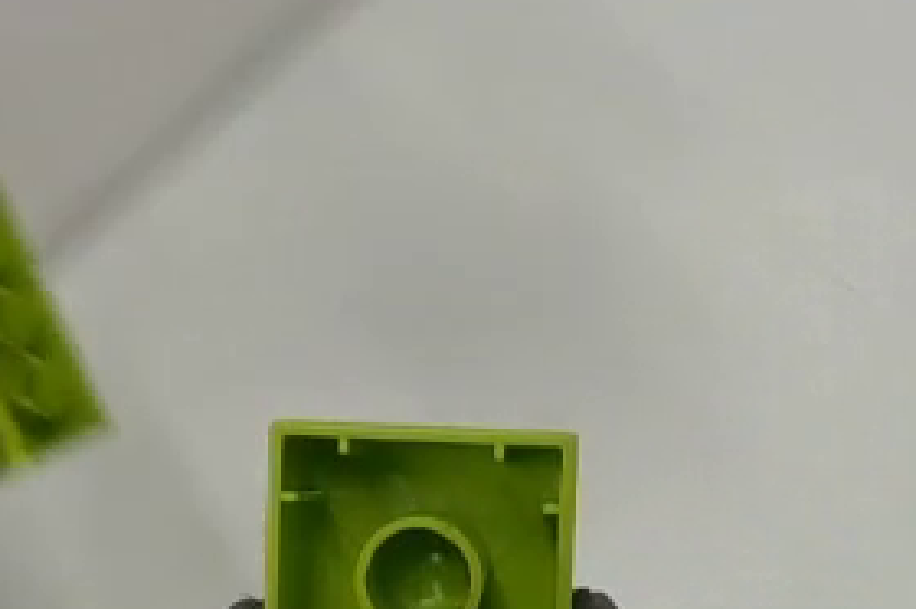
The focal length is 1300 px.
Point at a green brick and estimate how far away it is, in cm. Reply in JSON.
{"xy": [417, 538], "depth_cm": 13.4}
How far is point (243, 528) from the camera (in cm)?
58.4
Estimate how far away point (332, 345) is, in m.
0.617
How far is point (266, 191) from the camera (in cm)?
71.2
